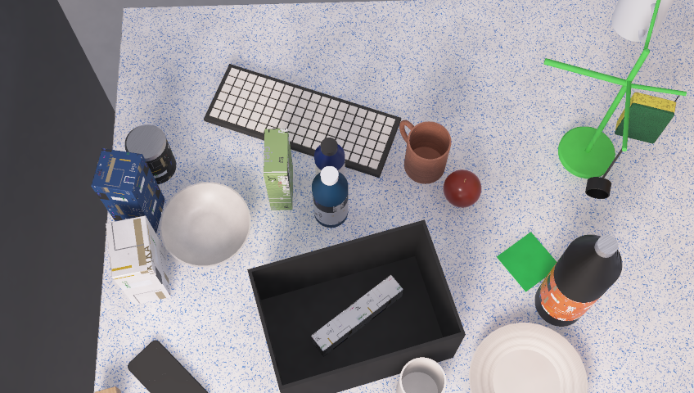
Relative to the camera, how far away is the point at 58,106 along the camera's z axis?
1765 millimetres

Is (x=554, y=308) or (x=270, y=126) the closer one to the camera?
(x=554, y=308)

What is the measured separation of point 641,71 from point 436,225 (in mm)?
532

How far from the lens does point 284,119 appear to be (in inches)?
65.99

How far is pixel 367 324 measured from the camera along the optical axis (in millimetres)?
1538

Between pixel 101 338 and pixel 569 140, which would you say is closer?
pixel 101 338

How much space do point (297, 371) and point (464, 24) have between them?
2.545ft

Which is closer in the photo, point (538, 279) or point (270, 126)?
point (538, 279)

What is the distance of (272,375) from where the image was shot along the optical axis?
150.6 centimetres

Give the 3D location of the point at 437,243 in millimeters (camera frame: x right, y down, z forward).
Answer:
(165, 86, 1599)

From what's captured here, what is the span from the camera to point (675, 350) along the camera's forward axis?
152.4 cm

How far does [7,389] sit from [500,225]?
90.1cm

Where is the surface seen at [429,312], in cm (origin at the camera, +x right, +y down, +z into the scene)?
(14.5, 20.5, 154.6)

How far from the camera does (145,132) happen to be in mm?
1562

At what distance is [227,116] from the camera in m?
1.678

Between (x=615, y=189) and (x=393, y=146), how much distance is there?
425mm

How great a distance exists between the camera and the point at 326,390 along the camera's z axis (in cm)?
144.3
